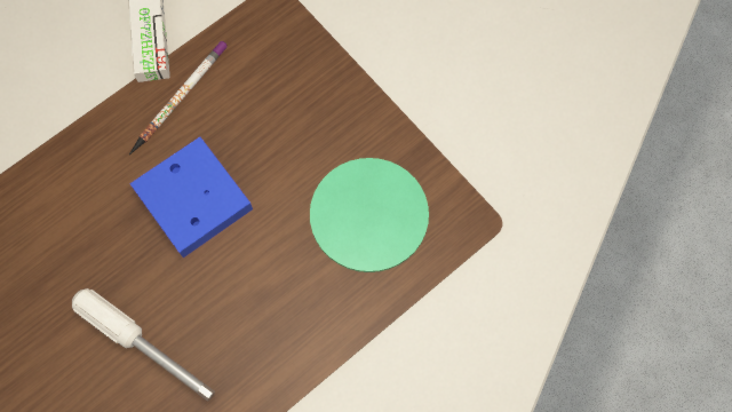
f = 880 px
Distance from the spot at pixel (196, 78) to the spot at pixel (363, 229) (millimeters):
188 mm
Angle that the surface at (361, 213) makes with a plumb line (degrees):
90°
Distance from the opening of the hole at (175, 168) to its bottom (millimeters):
8 mm
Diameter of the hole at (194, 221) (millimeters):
7 mm
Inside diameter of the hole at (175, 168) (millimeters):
8 mm
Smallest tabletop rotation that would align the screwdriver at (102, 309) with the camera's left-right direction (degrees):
35°
